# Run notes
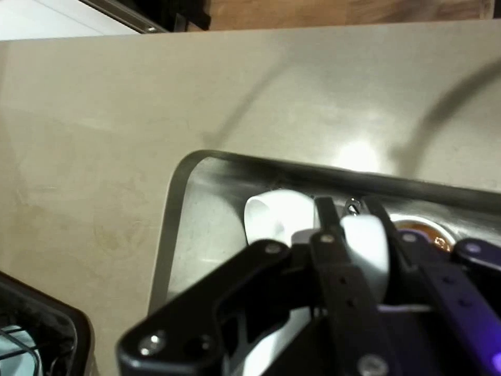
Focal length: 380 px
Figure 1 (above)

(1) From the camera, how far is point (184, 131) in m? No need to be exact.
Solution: About 0.32m.
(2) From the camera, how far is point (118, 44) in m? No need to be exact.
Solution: About 0.37m.
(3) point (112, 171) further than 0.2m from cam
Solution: Yes.
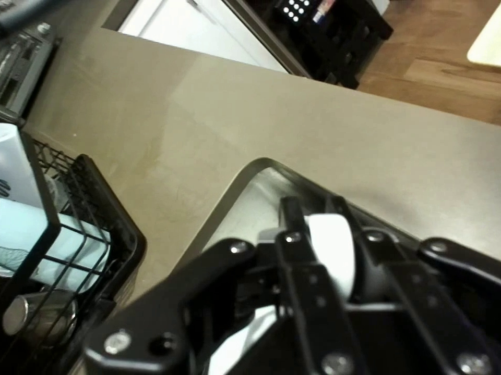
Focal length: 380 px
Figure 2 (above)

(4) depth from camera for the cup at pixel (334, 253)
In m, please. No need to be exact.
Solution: About 0.13m.
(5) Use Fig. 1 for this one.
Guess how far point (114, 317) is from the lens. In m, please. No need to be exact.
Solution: About 0.34m.
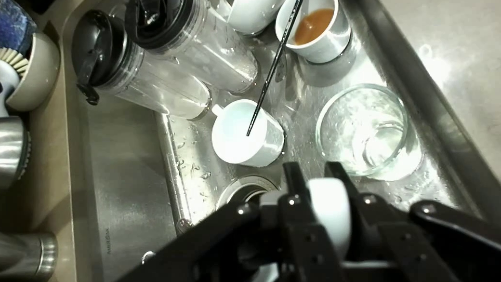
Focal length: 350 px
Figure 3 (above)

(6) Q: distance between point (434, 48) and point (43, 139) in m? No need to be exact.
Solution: About 0.49m.
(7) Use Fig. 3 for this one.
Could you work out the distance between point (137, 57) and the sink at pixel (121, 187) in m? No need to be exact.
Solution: About 0.19m.
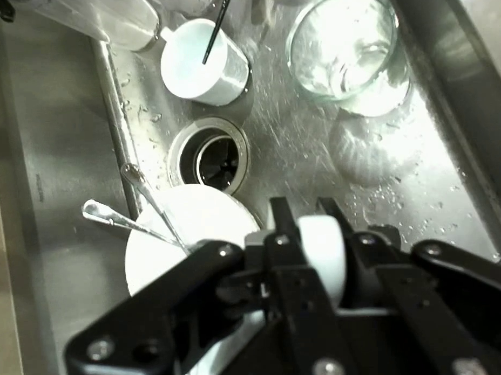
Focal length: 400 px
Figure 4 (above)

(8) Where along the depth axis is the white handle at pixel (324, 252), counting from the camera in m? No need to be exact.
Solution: About 0.13m.
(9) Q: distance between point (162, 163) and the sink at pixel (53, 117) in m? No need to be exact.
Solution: About 0.14m.
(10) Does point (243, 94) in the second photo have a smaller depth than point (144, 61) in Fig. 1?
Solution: No.
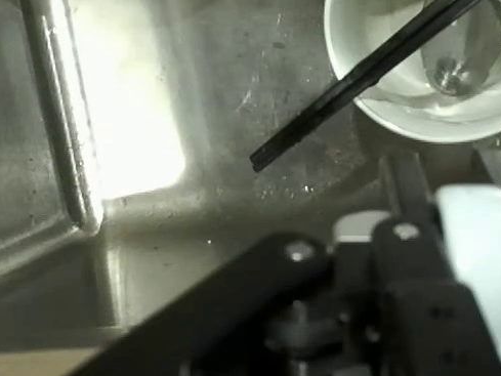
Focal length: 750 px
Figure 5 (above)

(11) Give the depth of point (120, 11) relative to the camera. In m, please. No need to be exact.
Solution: About 0.46m.
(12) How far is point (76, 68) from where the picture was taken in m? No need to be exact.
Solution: About 0.47m.
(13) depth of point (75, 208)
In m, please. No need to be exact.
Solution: About 0.48m.
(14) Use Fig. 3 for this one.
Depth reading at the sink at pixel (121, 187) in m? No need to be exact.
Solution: About 0.50m.
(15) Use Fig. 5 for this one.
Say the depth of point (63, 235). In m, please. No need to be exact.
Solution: About 0.47m.
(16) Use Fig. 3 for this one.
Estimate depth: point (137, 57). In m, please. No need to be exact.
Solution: About 0.44m.
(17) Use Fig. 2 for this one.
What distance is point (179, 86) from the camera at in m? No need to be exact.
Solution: About 0.60m.
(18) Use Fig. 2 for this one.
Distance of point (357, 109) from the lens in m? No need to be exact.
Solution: About 0.34m.
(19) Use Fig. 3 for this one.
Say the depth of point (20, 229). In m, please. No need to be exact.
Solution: About 0.47m.
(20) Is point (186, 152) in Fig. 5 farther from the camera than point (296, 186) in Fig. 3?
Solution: Yes.
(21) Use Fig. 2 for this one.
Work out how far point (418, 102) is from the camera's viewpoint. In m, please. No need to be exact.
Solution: About 1.42m.
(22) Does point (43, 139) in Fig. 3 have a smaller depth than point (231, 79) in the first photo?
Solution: No.
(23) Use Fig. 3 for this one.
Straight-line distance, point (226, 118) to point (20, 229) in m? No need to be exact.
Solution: About 0.31m.
